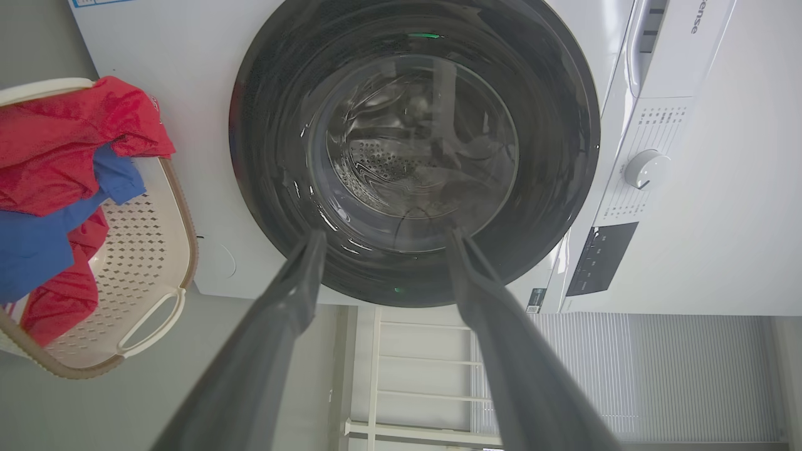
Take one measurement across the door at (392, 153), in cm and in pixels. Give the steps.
True size: about 48.6 cm
Edges: (232, 153), (598, 153)
Size in pixels = 598 - 232 = 366 px
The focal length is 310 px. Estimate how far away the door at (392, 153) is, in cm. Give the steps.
Depth = focal length * true size / size in pixels = 310 * 48.6 / 366 = 41.2 cm
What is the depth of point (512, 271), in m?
0.477
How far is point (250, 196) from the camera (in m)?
0.451
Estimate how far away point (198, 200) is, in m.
0.523
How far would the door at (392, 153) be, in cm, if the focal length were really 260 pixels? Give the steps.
Depth = focal length * true size / size in pixels = 260 * 48.6 / 366 = 34.5 cm
